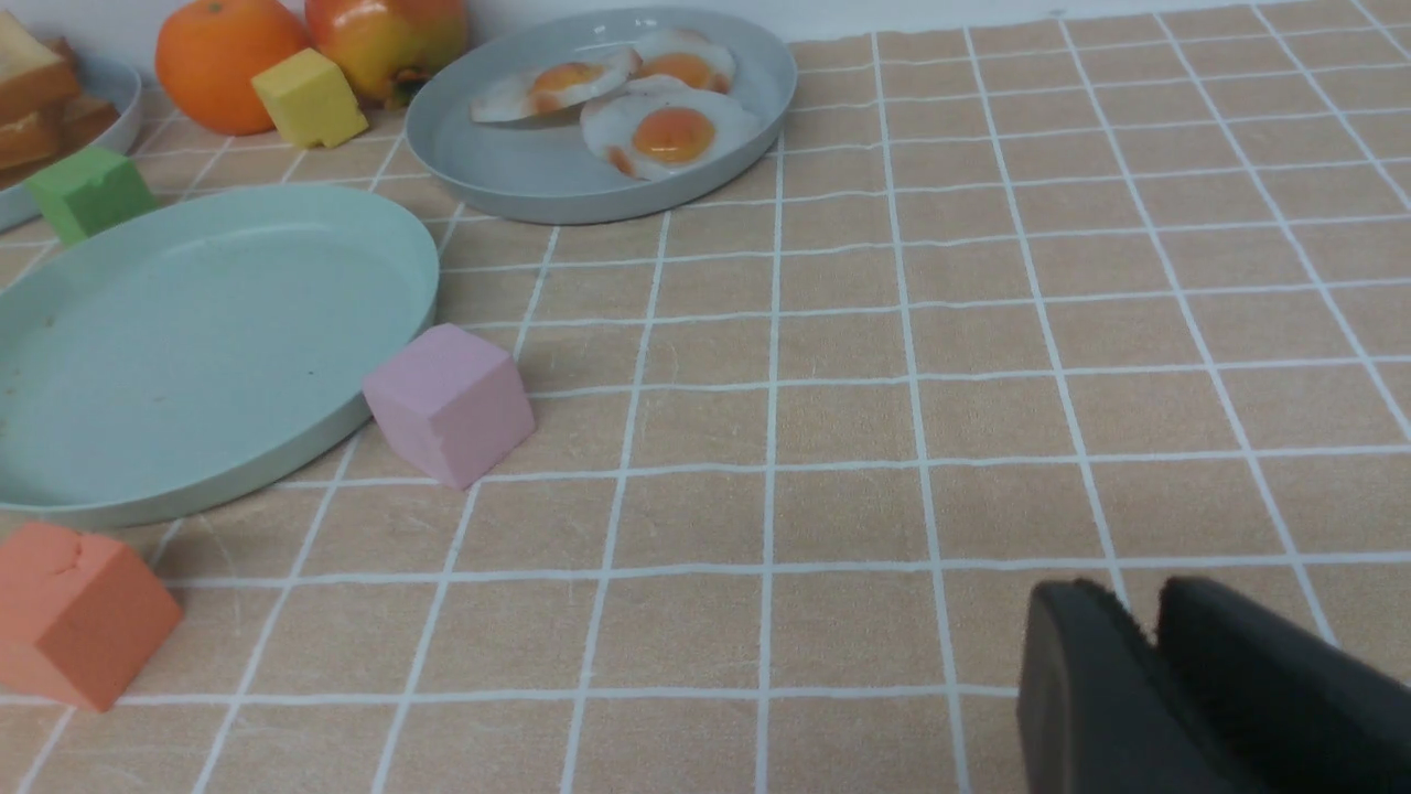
the mint-teal plate near (198, 332)/the grey-blue plate near (521, 169) farther from lens: The grey-blue plate
object width the yellow cube near (301, 86): 4 cm
the yellow cube near (301, 86) depth (from camera): 48 cm
